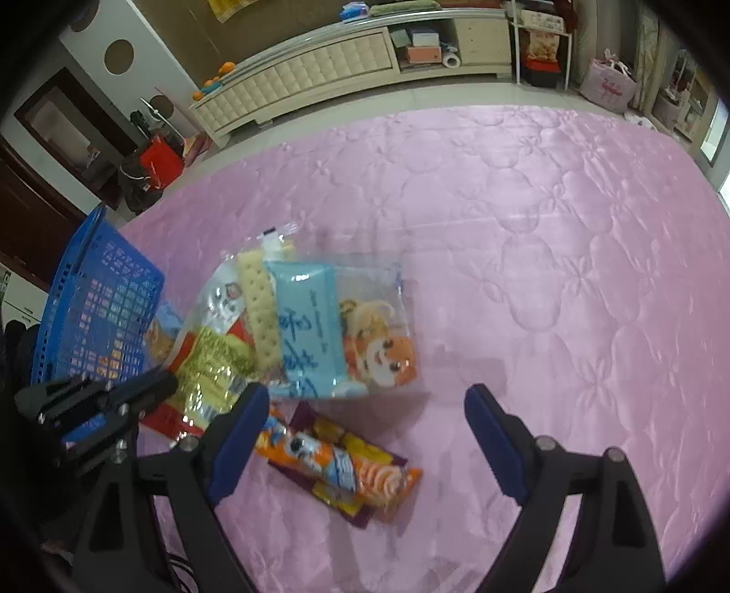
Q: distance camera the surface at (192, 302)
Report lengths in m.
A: around 0.240 metres
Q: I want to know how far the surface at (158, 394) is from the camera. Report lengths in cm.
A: around 13.4 centimetres
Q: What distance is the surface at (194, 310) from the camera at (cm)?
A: around 17.4 centimetres
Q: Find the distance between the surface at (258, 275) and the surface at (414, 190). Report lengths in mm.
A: around 137 millimetres
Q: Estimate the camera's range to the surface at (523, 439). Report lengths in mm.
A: around 71 millimetres
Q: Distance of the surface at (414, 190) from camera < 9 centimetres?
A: no
